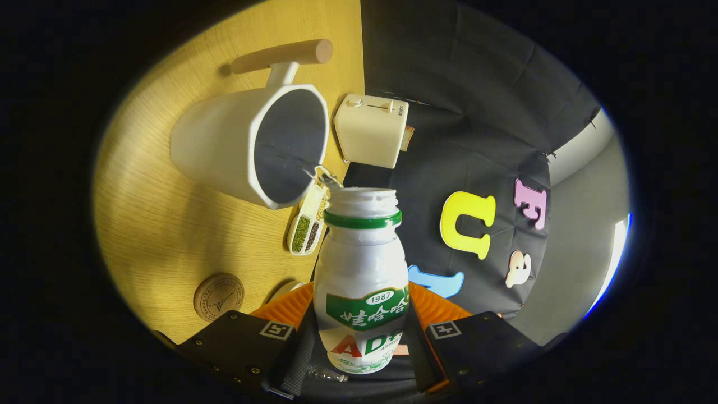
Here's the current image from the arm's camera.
- Estimate how far from the lens the white bottle at (362, 280) is. (Unit: cm)
- about 8.2 cm
- Which is the closer of the two, the white cup at (246, 142) or the cream toaster at (371, 131)?
- the white cup
- Estimate the depth separation of pixel (409, 160) relative to pixel (279, 235). (Unit: cm)
- about 48.2 cm
